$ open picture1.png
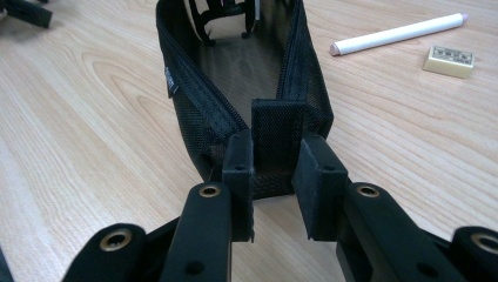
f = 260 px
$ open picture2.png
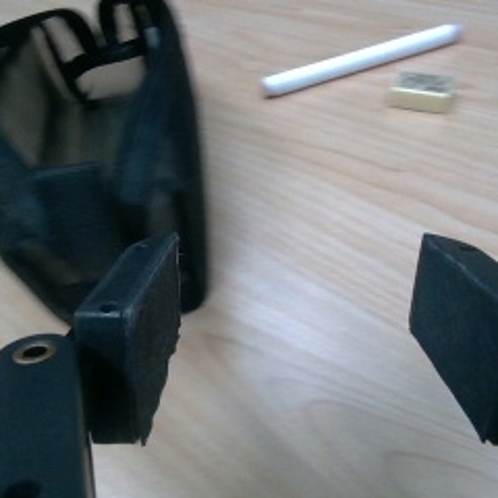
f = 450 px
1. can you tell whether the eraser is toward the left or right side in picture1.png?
Right.
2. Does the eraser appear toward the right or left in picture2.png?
Right.
